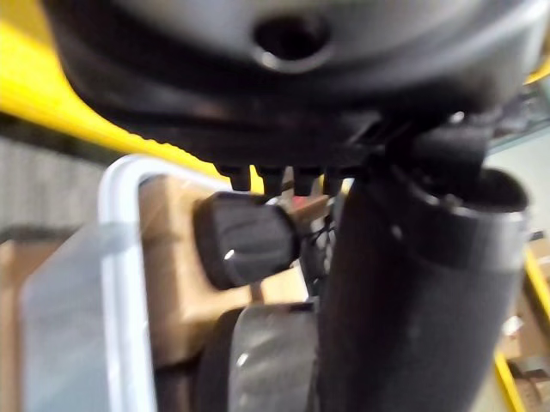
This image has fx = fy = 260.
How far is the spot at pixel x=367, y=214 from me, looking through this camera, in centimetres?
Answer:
Roughly 6.6cm
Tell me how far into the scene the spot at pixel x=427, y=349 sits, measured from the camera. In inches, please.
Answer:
Roughly 2.6in
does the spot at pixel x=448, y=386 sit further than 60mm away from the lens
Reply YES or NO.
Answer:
YES
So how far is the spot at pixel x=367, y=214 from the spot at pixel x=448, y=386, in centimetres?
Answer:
Roughly 5.7cm
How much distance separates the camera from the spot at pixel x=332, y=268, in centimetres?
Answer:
Roughly 8.3cm
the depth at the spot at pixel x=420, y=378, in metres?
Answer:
Roughly 0.071m
